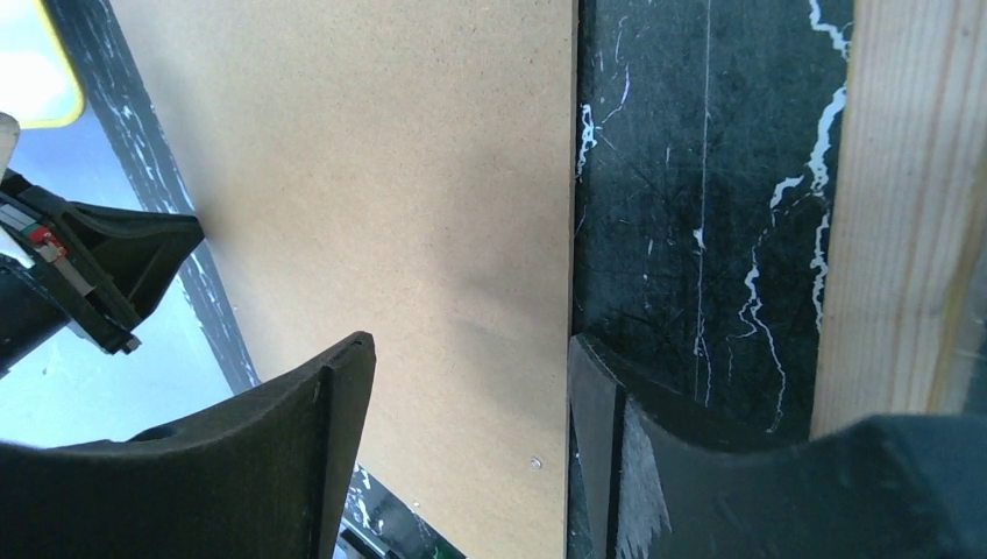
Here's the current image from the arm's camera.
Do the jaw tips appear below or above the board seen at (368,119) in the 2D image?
below
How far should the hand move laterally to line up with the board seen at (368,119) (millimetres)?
34 millimetres to the left
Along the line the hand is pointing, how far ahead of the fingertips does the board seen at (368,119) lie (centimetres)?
7.2 centimetres
